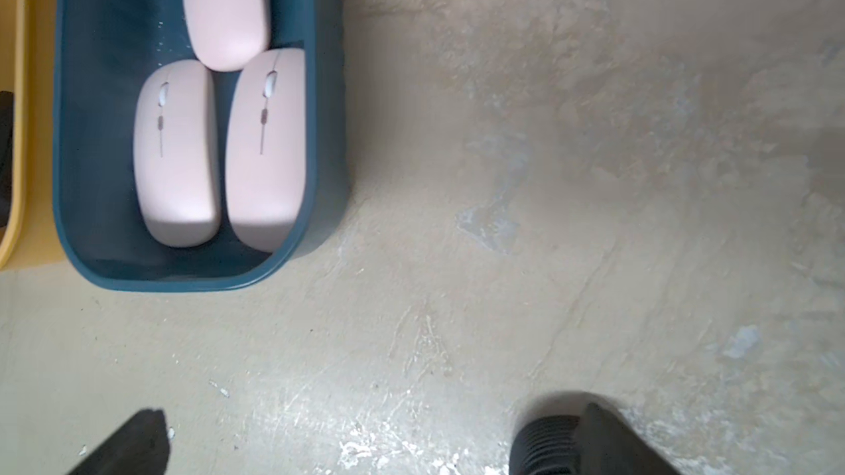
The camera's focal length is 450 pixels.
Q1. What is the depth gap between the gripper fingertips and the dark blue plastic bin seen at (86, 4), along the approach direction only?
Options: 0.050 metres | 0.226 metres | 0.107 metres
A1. 0.226 metres

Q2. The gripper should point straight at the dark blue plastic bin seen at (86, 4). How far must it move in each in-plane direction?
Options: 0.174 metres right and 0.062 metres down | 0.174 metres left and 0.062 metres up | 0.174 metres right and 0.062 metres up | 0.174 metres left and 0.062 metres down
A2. 0.174 metres left and 0.062 metres up

